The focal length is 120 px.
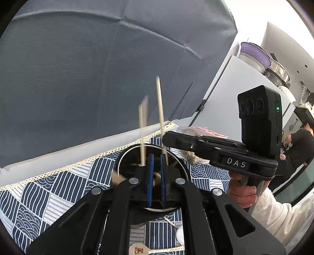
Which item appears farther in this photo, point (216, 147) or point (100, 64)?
point (100, 64)

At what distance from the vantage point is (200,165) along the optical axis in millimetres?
423

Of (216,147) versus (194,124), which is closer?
(216,147)

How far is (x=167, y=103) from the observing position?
1.433 feet

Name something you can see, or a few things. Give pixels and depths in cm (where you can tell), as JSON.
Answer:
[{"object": "spoon", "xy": [157, 250]}, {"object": "blue patterned cloth", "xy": [59, 188]}, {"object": "round black holder", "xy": [126, 163], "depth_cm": 15.1}, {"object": "blurred chopstick", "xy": [142, 133], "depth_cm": 41.7}]

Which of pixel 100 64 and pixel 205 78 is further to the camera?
pixel 205 78

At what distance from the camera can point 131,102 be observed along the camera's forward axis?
31.5 cm

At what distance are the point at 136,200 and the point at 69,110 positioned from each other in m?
0.227

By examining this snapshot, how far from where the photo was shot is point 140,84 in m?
0.287

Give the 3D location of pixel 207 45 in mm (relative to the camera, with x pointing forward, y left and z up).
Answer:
(336, -187, 298)

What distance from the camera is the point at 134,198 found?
0.066 metres

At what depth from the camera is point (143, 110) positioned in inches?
14.36

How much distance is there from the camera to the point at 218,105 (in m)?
0.674

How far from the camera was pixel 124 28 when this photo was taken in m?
0.157

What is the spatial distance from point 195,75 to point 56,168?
0.541m

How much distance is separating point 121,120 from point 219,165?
29.0cm

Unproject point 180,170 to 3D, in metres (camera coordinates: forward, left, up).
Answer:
(0.170, -0.035, -0.064)

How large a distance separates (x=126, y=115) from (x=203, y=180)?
13.04 inches
